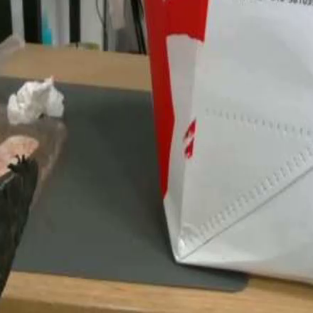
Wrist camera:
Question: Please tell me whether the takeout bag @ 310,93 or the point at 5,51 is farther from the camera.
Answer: point at 5,51

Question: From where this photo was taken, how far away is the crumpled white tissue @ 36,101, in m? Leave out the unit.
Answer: 0.477

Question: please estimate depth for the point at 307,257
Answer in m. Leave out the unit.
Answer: 0.249

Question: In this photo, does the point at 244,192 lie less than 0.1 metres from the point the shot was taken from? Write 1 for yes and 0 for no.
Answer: 0

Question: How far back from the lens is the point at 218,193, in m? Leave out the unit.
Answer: 0.258

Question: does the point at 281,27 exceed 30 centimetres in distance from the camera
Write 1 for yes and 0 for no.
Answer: 0

